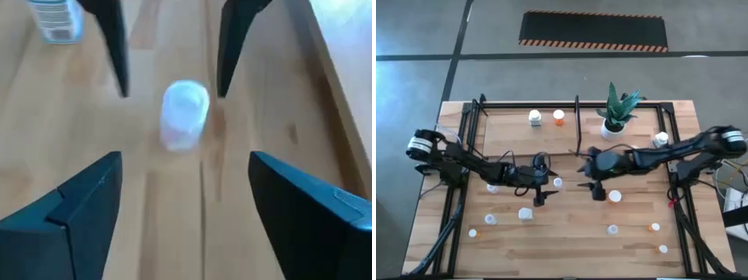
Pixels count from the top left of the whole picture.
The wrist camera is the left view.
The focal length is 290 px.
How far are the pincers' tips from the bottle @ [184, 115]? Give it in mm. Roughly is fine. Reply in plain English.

Roughly 81 millimetres.

